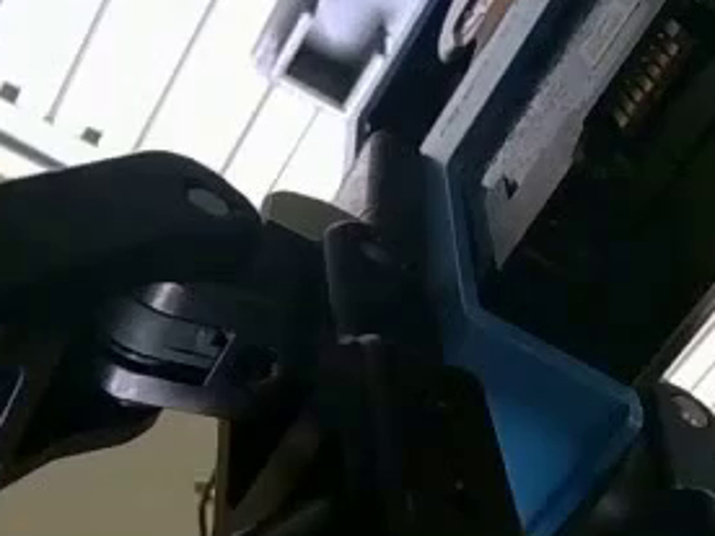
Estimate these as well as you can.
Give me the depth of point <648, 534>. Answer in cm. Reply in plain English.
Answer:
Close to 10.6 centimetres.
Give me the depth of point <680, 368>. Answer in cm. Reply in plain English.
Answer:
Close to 53.9 centimetres.
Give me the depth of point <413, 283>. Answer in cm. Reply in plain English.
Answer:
Close to 11.7 centimetres.
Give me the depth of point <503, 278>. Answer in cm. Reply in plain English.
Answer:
Close to 12.5 centimetres.
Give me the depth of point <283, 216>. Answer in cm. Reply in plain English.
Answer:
Close to 12.4 centimetres.
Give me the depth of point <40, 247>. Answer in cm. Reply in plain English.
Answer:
Close to 9.2 centimetres.
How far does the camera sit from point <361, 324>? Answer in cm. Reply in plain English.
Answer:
10.4 centimetres.
